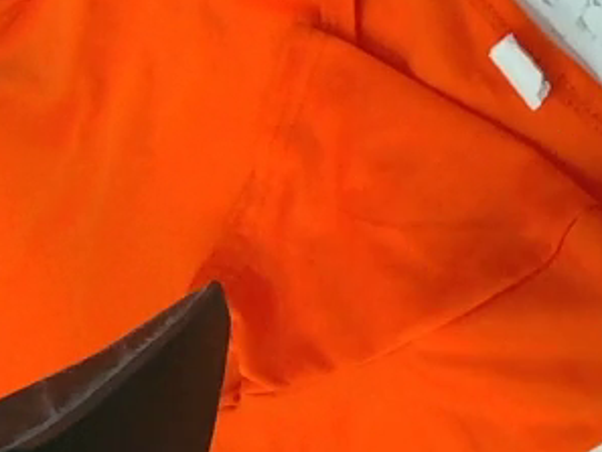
From where this photo was taken, how far away is point <558, 13>? Use m. Format: JSON
=> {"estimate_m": 0.258}
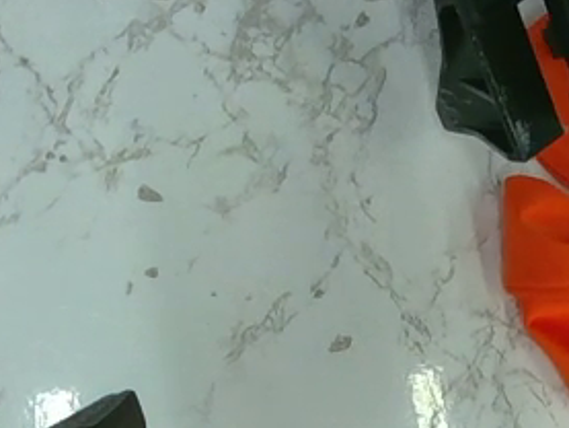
From where this photo was taken, how far away is point <502, 75>? Use m. Format: JSON
=> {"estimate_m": 0.273}
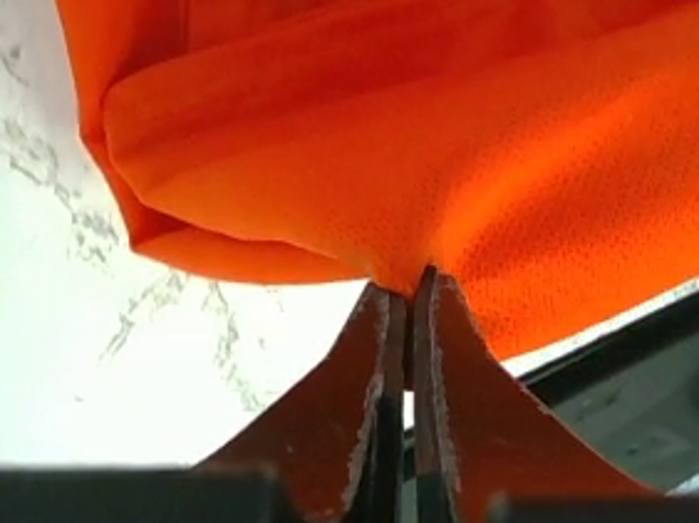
From where this photo was taken, how far away is point <140, 298>? Use m. Format: JSON
=> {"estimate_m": 0.317}
